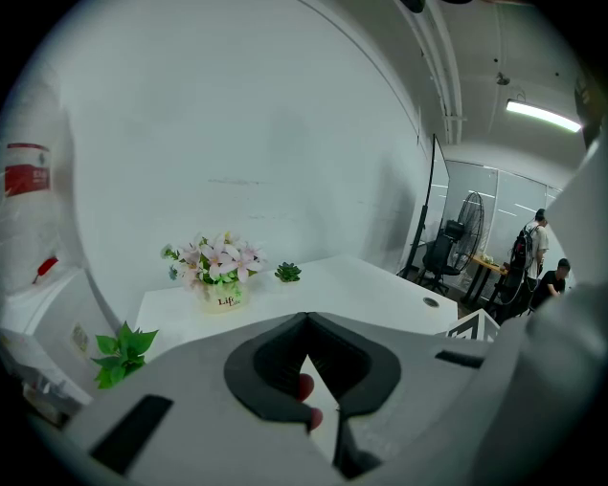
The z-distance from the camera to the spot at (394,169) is 1.083 m.
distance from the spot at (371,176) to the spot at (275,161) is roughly 0.700 m
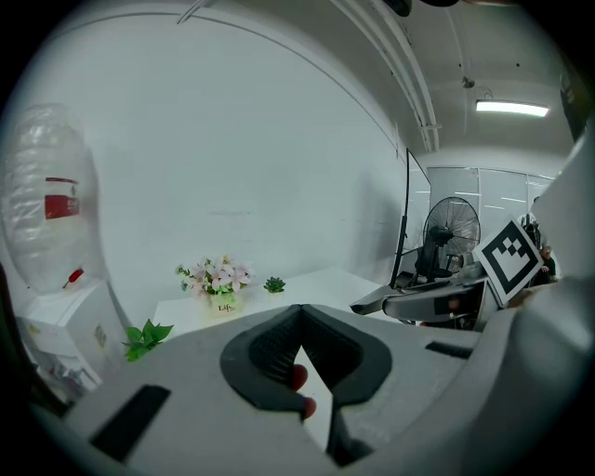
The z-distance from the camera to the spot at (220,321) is 0.345 m.
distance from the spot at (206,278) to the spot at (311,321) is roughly 0.349 m
